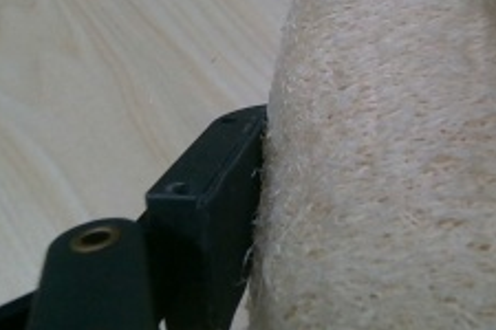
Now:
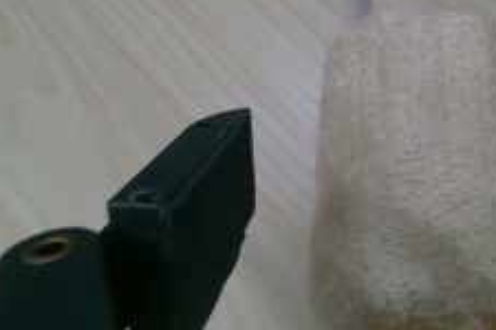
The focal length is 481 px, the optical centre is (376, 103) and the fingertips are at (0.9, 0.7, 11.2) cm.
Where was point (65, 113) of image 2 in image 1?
[87, 74]
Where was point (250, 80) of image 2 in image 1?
[268, 47]
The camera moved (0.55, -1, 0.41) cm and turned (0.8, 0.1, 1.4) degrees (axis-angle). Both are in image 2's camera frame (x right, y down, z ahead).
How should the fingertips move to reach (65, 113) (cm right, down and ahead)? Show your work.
Match in image 1: (87, 74)
Lens distortion: small
With the camera's turn undone = (87, 74) rotated by (-0.8, -0.1, -1.4) degrees = (86, 88)
Shift in y = 88 - 113 = -25 px
Pixels from centre = 88 - 103 = -15 px
Depth = (focal length · move down - pixels from centre · move ahead) / shift = (481 · (-1) - (-15) · 0.41) / (-25) = (-481 - (-6.15)) / (-25) = -474.85 / (-25) = 19.0 cm
Right of the camera = (x - centre x) · depth / focal length = (65 - 376) · 19.0 / 481 = -12.3 cm
Down from the camera = (y - centre y) · depth / focal length = (113 - 103) · 19.0 / 481 = 0.4 cm
From the fingertips = (right, down, depth) - fingertips = (-12.3, 0.4, 19.0) - (0.9, 0.7, 11.2) = (-13.2, -0.3, 7.8) cm
Would closing now pinch that exact spot? no
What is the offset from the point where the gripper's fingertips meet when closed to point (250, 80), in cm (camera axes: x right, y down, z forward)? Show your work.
Match in image 1: (268, 47)
Lens distortion: small
With the camera's turn undone = (268, 47) rotated by (-0.8, -0.1, -1.4) degrees = (266, 56)
Shift in y = 56 - 80 = -24 px
Pixels from centre = 56 - 103 = -47 px
Depth = (focal length · move down - pixels from centre · move ahead) / shift = (481 · (-1) - (-47) · 0.41) / (-24) = (-481 - (-19.27)) / (-24) = -461.73 / (-24) = 19.2 cm
Right of the camera = (x - centre x) · depth / focal length = (250 - 376) · 19.2 / 481 = -5.0 cm
Down from the camera = (y - centre y) · depth / focal length = (80 - 103) · 19.2 / 481 = -0.9 cm
From the fingertips = (right, down, depth) - fingertips = (-5.0, -0.9, 19.2) - (0.9, 0.7, 11.2) = (-5.9, -1.6, 8.0) cm
Would closing now pinch that exact spot? no
